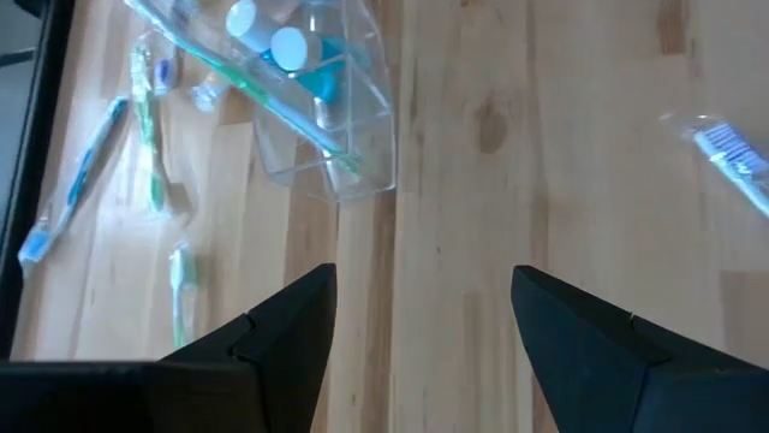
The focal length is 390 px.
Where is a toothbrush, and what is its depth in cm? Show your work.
Location: (43, 235)
Edges: (23, 269), (127, 105)
Size in the image = sqrt((127 - 23)^2 + (269 - 105)^2) = 194 px
True size ≈ 19.2 cm
Depth = focal length * true size / size in the image = 390 * 19.2 / 194 = 38.6 cm
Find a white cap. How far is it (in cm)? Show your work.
Location: (294, 43)
Edges: (271, 52), (321, 43)
Size in the image = sqrt((321 - 271)^2 + (52 - 43)^2) = 51 px
True size ≈ 2.9 cm
Depth = focal length * true size / size in the image = 390 * 2.9 / 51 = 22.2 cm
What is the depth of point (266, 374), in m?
0.061
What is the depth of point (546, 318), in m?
0.084
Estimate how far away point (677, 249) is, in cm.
21.2
